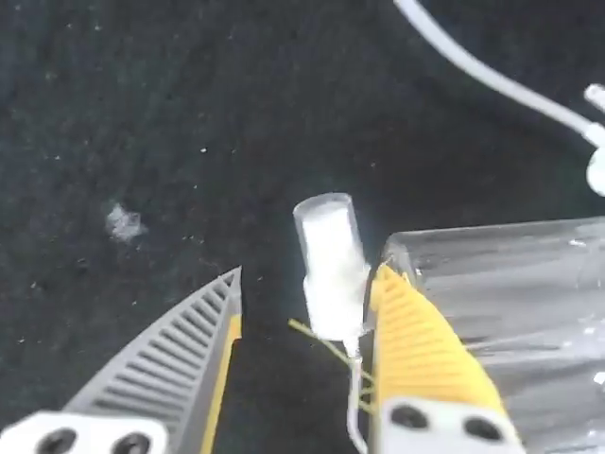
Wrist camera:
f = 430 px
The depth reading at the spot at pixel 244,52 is 5 inches.
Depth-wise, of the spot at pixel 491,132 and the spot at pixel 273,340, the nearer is the spot at pixel 491,132.
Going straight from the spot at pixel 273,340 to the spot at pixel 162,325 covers 3 inches.
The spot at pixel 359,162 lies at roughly 5 inches from the camera.
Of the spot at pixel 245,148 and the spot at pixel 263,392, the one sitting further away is the spot at pixel 263,392.
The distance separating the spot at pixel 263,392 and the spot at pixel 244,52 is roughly 5 inches.
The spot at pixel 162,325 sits 4 inches from the camera.
